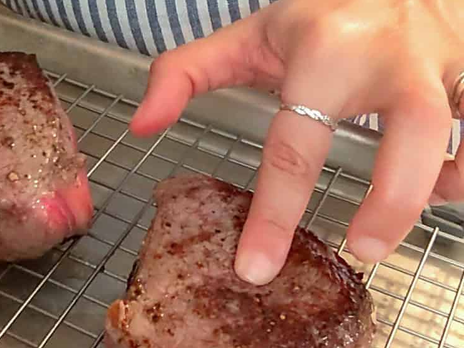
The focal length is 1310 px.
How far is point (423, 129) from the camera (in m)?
0.417
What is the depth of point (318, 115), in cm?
43.1
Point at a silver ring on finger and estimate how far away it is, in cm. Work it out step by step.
Pixel: (311, 114)
Edges: (280, 103), (338, 124)
Size in the image = sqrt((338 - 280)^2 + (124 - 103)^2) = 62 px
Physical size ≈ 2.0 cm
Depth = focal length * physical size / size in the image = 1310 * 2.0 / 62 = 42.3 cm
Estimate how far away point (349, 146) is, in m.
0.515
